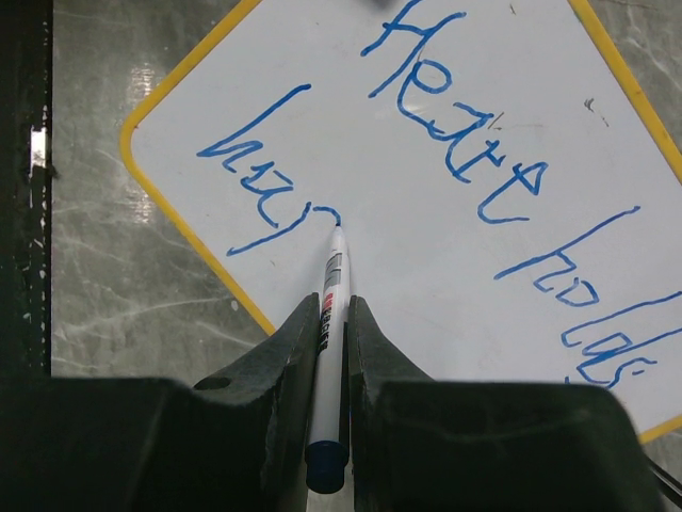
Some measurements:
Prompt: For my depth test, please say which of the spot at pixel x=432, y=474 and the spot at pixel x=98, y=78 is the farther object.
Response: spot at pixel x=98, y=78

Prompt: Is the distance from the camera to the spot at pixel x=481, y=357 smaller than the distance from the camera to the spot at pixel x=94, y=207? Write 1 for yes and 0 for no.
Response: 1

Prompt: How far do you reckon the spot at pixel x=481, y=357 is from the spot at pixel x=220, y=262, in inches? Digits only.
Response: 5.7

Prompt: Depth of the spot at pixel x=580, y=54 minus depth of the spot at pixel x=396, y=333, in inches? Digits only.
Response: -1.7

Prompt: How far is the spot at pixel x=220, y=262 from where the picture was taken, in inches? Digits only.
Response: 8.6

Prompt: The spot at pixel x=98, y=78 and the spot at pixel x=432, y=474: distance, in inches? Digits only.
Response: 15.3

